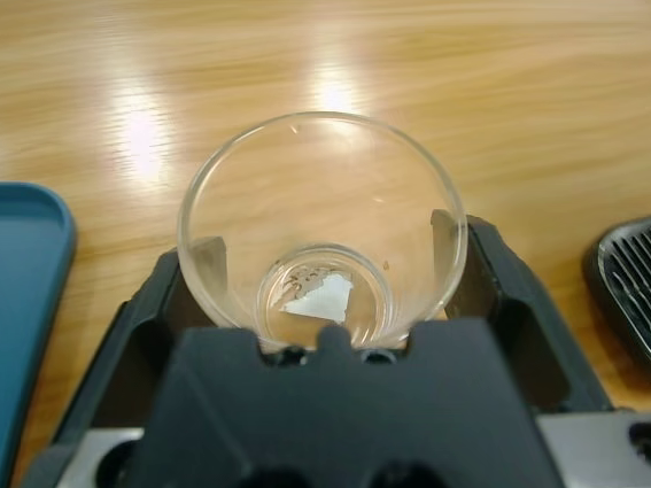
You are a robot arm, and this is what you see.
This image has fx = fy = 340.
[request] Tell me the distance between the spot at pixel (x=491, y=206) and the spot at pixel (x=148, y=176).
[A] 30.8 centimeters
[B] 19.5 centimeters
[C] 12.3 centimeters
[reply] B
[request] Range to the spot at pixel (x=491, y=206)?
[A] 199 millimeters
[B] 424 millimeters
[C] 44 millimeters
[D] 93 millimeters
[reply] A
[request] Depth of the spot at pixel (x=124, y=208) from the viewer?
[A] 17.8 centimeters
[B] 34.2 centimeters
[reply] A
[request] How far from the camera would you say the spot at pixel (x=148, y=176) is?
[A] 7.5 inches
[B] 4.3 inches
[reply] A
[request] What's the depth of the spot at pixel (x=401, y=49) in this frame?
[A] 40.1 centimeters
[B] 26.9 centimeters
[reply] B
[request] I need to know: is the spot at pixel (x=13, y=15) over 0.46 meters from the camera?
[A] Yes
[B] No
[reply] B
